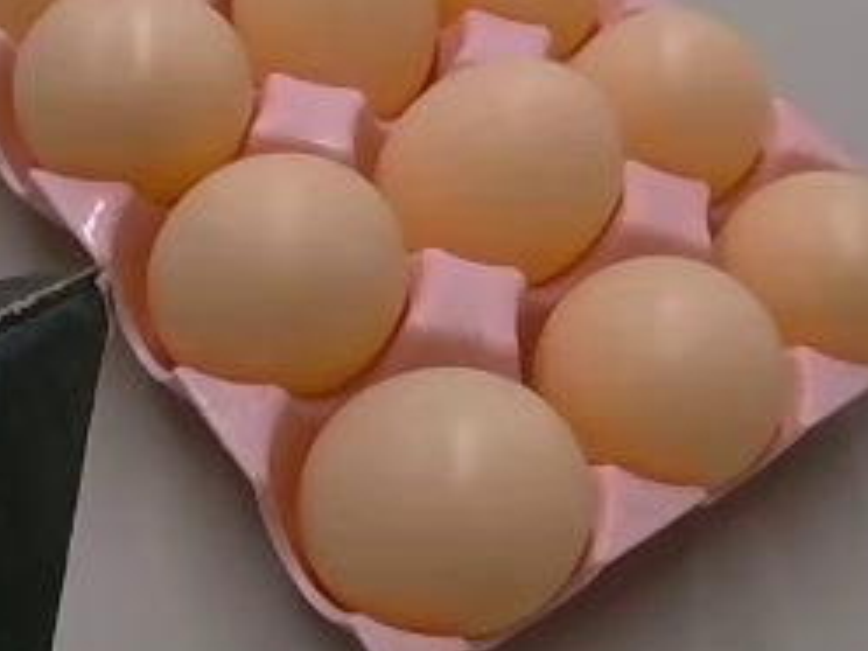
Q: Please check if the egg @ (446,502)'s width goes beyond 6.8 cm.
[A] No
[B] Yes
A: A
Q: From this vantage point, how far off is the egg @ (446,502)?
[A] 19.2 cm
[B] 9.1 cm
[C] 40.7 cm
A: A
